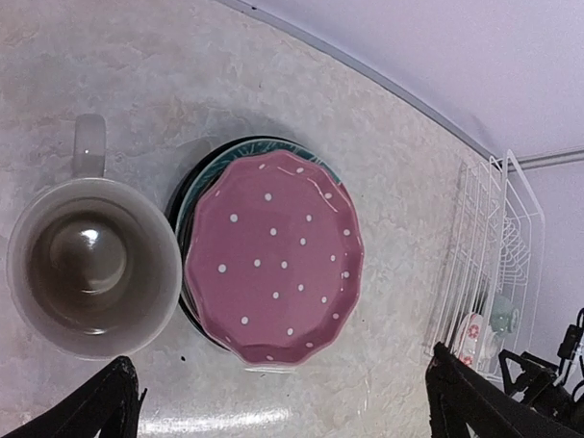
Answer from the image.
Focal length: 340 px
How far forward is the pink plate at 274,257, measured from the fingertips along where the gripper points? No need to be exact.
19 cm
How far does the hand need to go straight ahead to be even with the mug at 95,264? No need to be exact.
14 cm
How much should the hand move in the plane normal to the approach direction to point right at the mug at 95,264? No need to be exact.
15 cm to the left / 6 cm down
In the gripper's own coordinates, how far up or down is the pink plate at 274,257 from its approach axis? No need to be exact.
9 cm down
